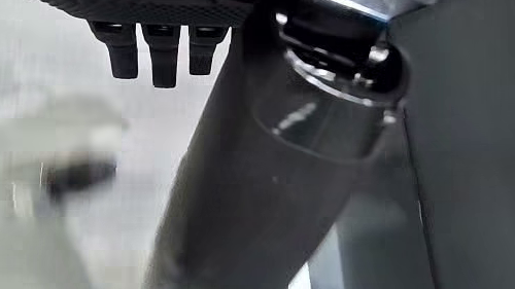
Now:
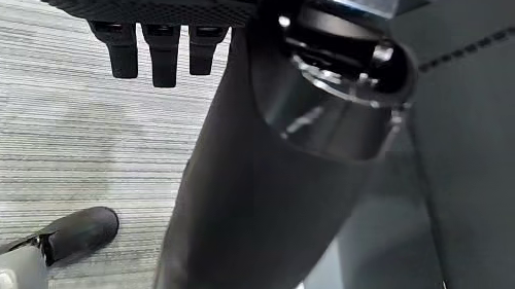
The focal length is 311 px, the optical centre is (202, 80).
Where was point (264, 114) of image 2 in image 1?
on the gripper
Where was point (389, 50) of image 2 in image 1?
on the gripper
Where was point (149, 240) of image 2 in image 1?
[160, 157]
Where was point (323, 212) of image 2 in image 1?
on the gripper
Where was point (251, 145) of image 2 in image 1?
on the gripper
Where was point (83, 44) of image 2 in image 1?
out of view
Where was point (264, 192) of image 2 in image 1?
on the gripper
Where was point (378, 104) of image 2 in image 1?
on the gripper
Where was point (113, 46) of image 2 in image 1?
on the gripper
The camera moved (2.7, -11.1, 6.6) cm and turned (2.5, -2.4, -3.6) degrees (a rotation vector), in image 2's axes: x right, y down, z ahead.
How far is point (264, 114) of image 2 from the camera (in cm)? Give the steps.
Match in image 1: it moves with the camera, so can't triangulate
Depth by eye ~ 7.9 cm
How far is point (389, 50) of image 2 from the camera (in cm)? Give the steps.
Match in image 1: it moves with the camera, so can't triangulate
Depth by eye ~ 7.4 cm
